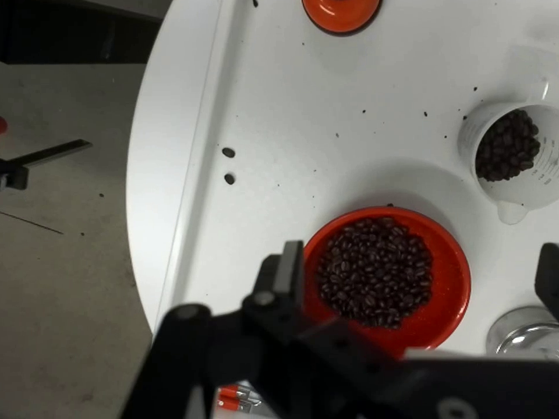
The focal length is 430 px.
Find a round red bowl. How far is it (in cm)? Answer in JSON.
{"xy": [452, 279], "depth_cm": 42.1}
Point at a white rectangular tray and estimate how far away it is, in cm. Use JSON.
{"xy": [292, 105], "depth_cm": 40.1}
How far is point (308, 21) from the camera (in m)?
0.38
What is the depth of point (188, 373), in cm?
8.6
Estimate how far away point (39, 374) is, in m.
1.47
